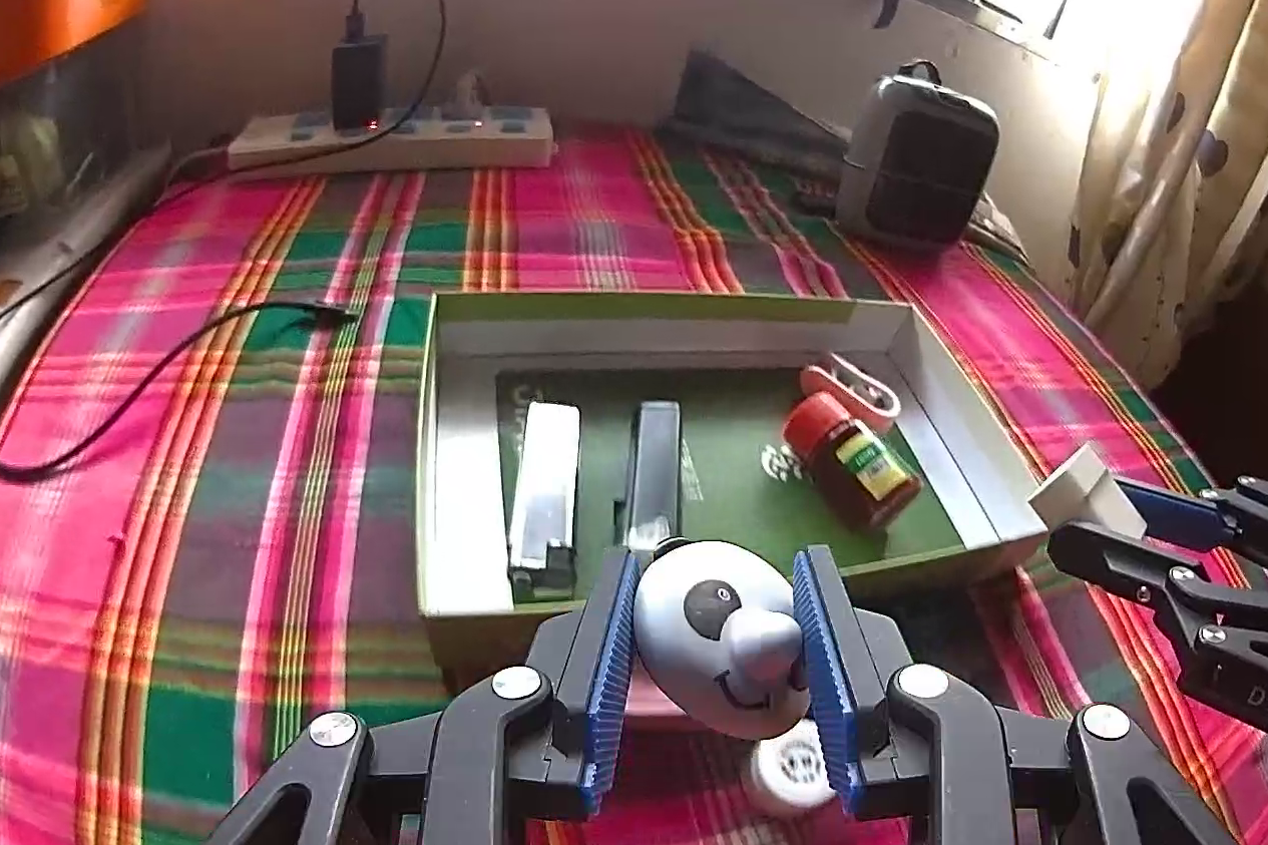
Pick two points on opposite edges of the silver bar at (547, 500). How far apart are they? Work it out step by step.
True size: about 2.2 cm
Endpoints: (514, 499), (576, 501)
Size in pixels = sqrt((576 - 514)^2 + (501 - 499)^2) = 62 px
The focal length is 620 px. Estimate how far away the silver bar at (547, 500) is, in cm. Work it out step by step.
Distance = focal length * true size / size in pixels = 620 * 2.2 / 62 = 22.0 cm
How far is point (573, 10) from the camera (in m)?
0.439
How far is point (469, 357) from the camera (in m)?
0.259
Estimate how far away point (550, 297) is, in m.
0.255
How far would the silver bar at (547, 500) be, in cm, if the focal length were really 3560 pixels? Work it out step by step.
Distance = focal length * true size / size in pixels = 3560 * 2.2 / 62 = 126.3 cm
